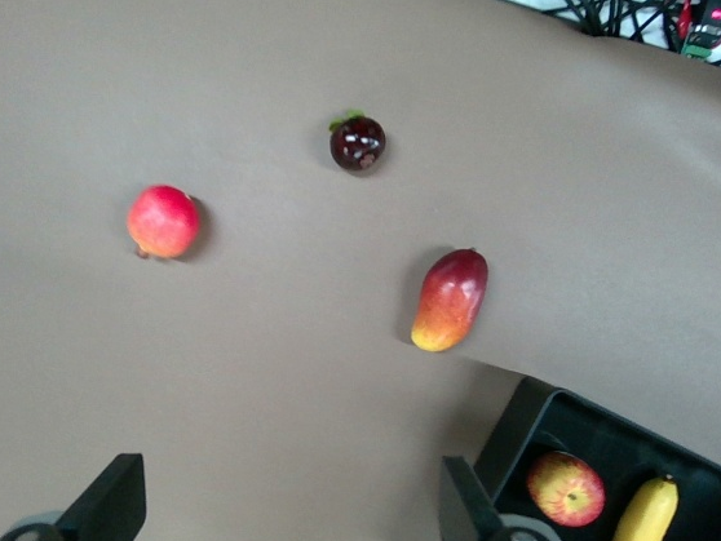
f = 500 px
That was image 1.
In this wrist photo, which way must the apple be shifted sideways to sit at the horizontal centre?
left

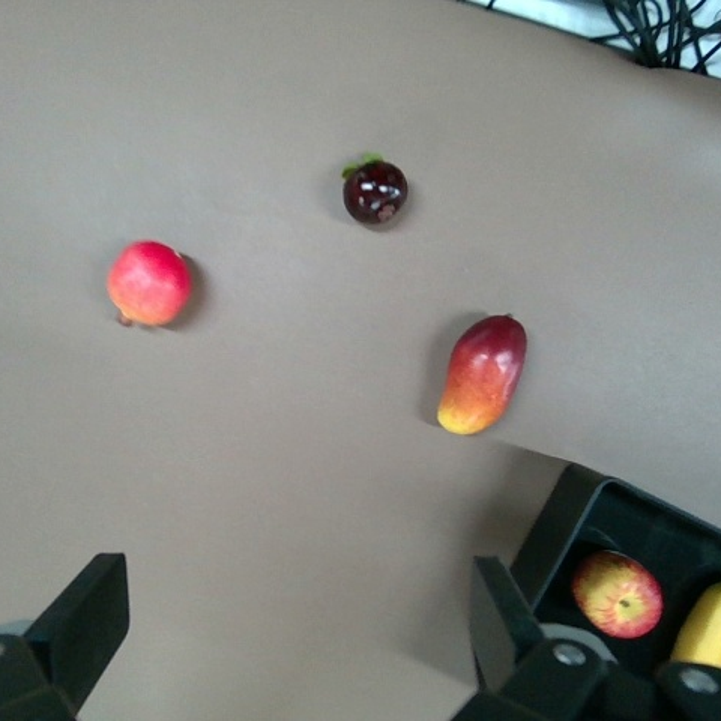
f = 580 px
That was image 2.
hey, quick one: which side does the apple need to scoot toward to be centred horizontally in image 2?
left

